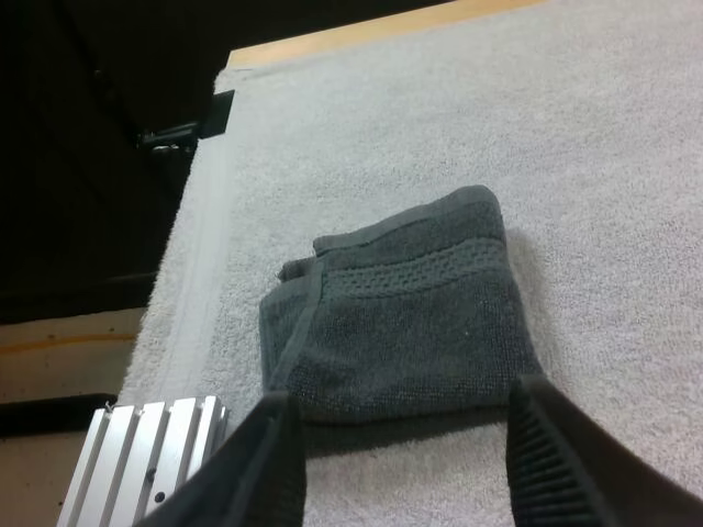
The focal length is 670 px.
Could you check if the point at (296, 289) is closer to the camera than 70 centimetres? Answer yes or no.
yes
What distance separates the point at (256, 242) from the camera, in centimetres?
approximately 44.8 centimetres
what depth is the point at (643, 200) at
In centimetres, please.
approximately 37.9 centimetres
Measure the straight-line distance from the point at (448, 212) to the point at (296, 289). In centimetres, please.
approximately 9.4 centimetres
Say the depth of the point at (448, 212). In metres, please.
approximately 0.370 metres
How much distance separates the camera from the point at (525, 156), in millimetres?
approximately 434 millimetres
